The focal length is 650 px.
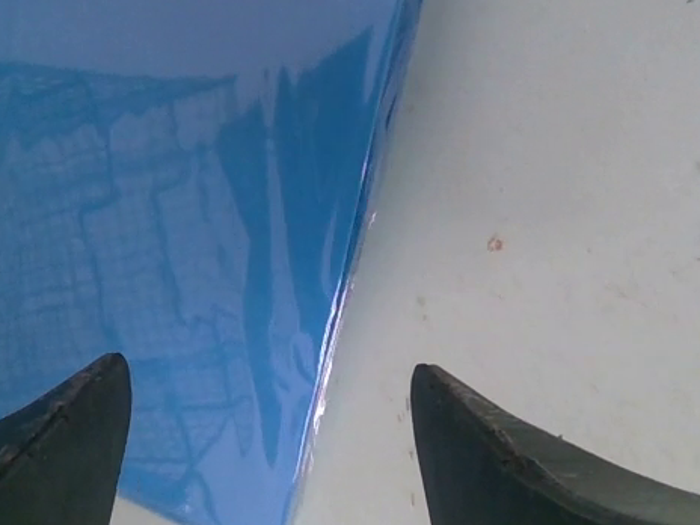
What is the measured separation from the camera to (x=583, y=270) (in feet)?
0.60

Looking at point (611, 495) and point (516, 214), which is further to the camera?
point (516, 214)

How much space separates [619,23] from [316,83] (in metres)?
0.08

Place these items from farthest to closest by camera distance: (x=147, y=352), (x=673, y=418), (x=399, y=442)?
(x=147, y=352)
(x=399, y=442)
(x=673, y=418)

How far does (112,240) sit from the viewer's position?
224mm

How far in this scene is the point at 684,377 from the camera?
178 millimetres

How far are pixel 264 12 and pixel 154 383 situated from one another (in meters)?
0.13

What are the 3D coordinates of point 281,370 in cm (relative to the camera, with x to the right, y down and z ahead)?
(-2.3, 3.6, 21.1)

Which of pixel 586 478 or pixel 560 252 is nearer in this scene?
pixel 586 478

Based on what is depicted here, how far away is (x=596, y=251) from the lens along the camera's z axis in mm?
182

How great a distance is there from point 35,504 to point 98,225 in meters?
0.15

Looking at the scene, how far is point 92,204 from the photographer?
0.733 ft

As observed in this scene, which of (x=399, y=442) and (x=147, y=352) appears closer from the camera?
(x=399, y=442)

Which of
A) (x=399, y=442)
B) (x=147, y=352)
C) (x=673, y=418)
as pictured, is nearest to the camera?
(x=673, y=418)

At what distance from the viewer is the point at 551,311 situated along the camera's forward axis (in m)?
0.19

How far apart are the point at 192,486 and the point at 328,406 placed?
0.209 ft

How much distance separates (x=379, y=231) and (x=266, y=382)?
63mm

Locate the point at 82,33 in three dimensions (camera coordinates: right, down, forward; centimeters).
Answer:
(-8.9, -7.6, 20.9)

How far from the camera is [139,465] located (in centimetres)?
23.7

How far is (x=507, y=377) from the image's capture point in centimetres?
19.3

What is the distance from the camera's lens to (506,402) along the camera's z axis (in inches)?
7.65

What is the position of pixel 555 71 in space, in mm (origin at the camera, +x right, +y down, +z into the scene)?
(53, -50, 180)

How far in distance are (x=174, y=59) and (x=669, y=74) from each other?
137mm
